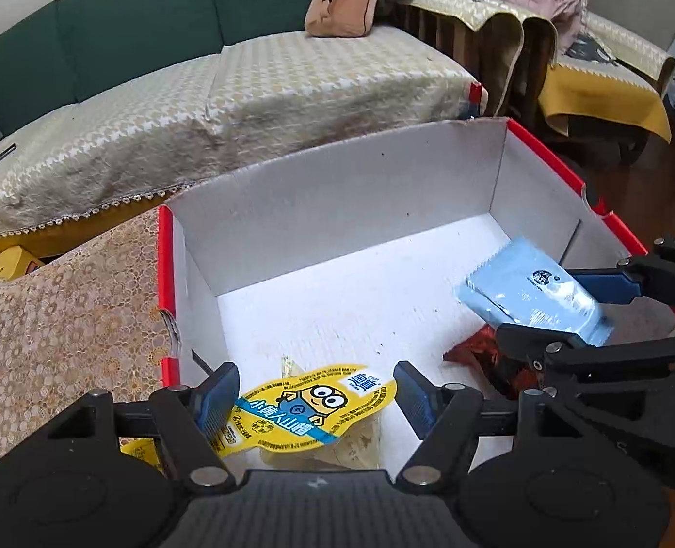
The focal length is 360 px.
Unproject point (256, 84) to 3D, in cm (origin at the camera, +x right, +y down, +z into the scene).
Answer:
(-19.0, -46.1, 77.8)

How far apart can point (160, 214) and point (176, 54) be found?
1259 millimetres

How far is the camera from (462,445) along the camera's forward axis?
0.071 metres

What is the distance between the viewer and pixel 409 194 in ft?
0.967

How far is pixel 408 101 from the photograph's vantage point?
0.813m

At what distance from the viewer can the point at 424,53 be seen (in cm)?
84.6

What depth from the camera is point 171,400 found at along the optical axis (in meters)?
0.091

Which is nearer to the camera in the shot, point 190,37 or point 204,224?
point 204,224

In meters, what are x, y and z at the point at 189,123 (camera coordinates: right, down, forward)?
(-0.337, -0.352, 0.739)

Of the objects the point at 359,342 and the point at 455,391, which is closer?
the point at 455,391

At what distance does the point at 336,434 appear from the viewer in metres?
0.123

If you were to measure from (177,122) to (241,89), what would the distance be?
170 mm

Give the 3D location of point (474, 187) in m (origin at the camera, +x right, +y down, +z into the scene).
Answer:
(0.127, -0.079, 0.311)

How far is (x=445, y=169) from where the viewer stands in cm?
28.6

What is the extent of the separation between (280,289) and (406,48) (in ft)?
2.958

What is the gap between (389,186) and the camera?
28.3 centimetres

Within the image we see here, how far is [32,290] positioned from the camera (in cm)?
33.2

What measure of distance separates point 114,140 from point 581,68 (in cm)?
136.1

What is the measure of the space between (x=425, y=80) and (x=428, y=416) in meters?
0.867

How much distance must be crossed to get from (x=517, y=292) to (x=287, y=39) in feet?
3.959

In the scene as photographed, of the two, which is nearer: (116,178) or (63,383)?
(63,383)

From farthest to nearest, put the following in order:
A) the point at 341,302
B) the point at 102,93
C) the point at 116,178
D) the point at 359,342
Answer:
the point at 102,93, the point at 116,178, the point at 341,302, the point at 359,342

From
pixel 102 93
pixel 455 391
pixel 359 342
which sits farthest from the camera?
pixel 102 93
